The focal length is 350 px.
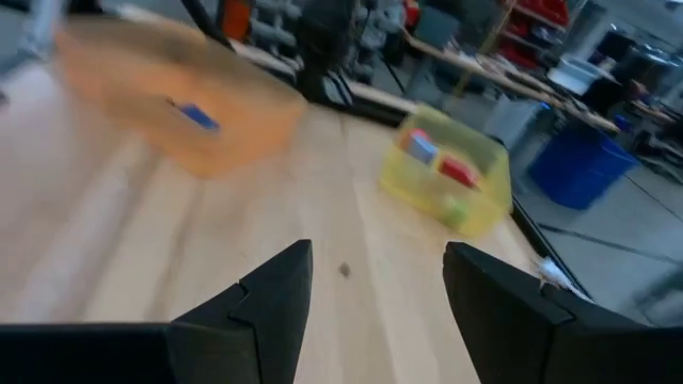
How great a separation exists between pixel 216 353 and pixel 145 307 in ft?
0.826

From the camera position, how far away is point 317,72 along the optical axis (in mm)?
614

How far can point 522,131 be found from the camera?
10.611 feet

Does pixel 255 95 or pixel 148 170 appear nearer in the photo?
pixel 148 170

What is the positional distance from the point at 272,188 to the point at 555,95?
277.4cm

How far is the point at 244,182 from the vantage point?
15.71 inches

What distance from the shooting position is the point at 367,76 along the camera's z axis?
224.3cm

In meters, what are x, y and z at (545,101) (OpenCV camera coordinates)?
(1.455, -0.659, 2.455)

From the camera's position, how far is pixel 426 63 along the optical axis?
2.626 metres

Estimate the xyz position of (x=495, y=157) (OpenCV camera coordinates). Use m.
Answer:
(0.290, -0.069, 0.653)

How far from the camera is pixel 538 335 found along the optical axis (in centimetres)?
6.1

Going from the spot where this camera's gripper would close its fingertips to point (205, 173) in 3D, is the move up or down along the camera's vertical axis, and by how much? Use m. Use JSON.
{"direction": "up", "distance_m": 0.041}

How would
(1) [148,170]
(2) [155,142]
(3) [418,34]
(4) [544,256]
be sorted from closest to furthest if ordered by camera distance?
(1) [148,170]
(2) [155,142]
(4) [544,256]
(3) [418,34]

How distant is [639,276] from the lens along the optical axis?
2586 mm

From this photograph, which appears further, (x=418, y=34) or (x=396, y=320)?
(x=418, y=34)

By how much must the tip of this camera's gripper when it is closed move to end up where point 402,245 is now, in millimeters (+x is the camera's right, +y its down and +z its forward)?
(62, 45, 311)

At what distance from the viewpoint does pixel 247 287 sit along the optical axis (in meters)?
0.072

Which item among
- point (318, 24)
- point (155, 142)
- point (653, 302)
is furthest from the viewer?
point (653, 302)

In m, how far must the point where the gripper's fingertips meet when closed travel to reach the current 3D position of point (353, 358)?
0.210

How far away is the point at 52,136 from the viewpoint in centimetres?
34.4

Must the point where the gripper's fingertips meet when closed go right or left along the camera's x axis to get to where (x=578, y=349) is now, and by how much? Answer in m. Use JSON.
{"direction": "right", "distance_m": 0.025}

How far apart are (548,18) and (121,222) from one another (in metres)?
5.776

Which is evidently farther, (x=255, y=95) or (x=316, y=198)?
(x=255, y=95)

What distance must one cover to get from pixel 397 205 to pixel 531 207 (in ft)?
9.090

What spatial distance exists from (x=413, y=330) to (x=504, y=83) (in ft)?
8.010

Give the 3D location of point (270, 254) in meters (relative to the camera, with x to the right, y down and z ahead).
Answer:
(-0.070, 0.059, 0.334)

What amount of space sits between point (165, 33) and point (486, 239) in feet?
1.854
